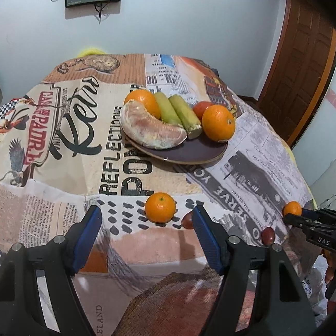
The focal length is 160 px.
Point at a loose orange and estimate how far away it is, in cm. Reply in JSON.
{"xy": [160, 208], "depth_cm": 15.9}
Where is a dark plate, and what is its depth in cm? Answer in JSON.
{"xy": [188, 154], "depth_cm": 23.6}
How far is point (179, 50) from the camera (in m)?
1.12
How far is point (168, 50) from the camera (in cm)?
110.7
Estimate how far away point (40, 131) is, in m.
0.24
